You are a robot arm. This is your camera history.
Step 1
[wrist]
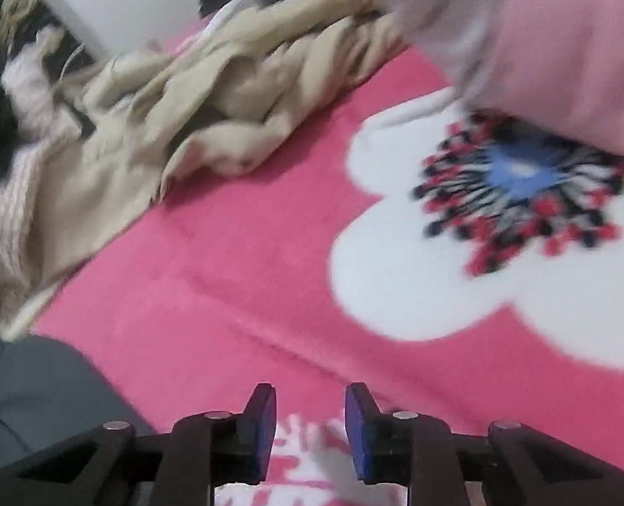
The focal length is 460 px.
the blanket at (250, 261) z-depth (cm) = 28.6
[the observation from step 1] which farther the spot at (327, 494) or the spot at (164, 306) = spot at (164, 306)
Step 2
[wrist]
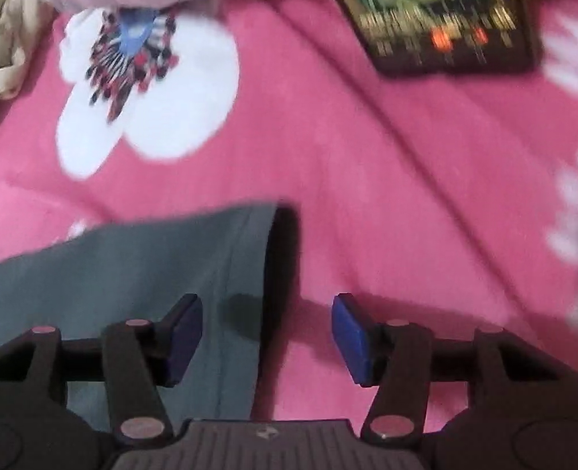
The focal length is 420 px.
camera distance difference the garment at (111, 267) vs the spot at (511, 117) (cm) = 9.5
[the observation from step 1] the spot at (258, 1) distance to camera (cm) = 60.7
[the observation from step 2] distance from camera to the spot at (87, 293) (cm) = 24.3
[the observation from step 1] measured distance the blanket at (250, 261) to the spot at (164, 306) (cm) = 6.8
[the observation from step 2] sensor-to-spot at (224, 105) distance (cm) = 21.2
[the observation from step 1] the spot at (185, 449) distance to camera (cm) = 7.5
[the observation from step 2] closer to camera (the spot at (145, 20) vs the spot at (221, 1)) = spot at (221, 1)
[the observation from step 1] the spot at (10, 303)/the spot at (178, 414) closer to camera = spot at (178, 414)
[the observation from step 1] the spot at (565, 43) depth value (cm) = 14.5
